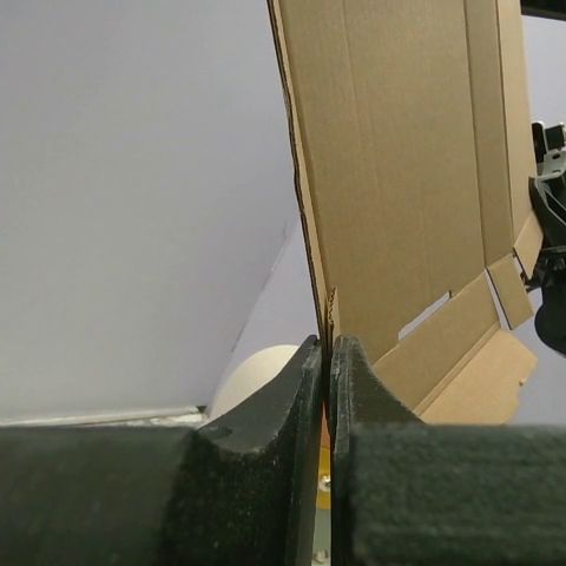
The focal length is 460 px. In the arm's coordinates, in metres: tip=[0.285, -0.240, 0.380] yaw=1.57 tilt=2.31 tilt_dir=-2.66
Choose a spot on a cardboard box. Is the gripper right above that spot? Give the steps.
Cardboard box: pixel (405, 91)
Spot straight below the gripper: (331, 346)
Error right in the picture: about -0.019 m, after correcting for the viewing angle (in raw pixels, the point is right of the landing spot)
Error up in the picture: about 0.046 m
Picture right, in the arm's axes = (cos(yaw), sin(yaw)) = (cos(1.57), sin(1.57)) = (0.001, 1.000)
Picture up, in the arm's axes = (-sin(yaw), cos(yaw)) = (-1.000, 0.001)
Move = error right * picture right + error up * picture up = -0.019 * (0.001, 1.000) + 0.046 * (-1.000, 0.001) = (-0.046, -0.019) m
New position = tip + move = (0.285, -0.240) + (-0.046, -0.019) = (0.239, -0.259) m
Distance to move = sqrt((-0.046)^2 + (-0.019)^2) = 0.050 m
Lined up (within 0.02 m)? 0.050 >= 0.02, so no
